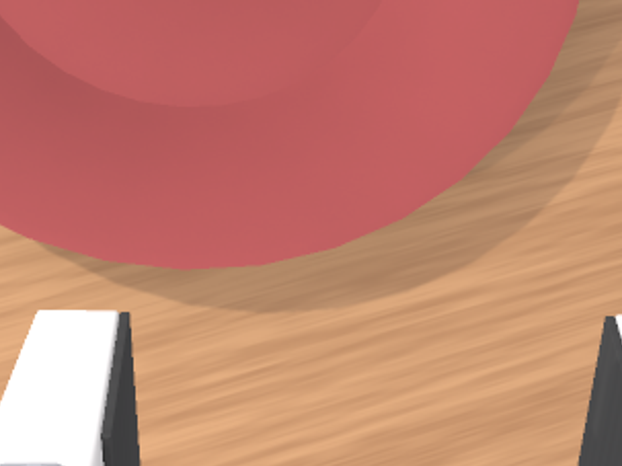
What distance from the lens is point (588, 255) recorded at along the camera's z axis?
0.286 m

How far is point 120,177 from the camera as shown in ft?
0.855

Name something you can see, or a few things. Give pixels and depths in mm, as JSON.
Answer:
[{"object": "plate", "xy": [177, 58], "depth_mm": 277}]

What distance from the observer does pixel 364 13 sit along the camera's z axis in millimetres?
285

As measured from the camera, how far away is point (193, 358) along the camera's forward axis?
268mm
